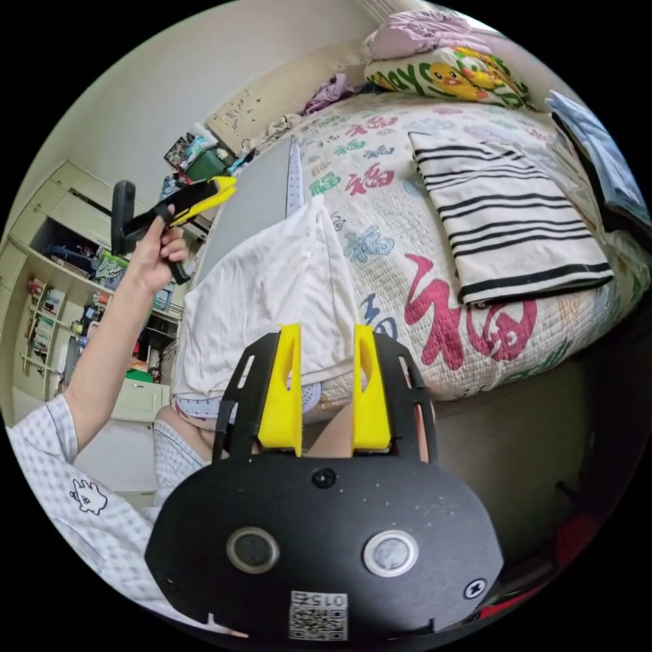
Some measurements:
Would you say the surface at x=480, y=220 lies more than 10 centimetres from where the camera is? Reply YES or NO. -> YES
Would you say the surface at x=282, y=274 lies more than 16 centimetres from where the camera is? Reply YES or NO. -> YES
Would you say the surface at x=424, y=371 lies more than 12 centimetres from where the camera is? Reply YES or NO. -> YES
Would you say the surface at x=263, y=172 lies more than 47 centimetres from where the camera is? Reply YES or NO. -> YES
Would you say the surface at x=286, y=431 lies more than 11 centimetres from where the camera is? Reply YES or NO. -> NO
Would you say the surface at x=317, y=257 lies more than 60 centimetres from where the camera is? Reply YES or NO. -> NO
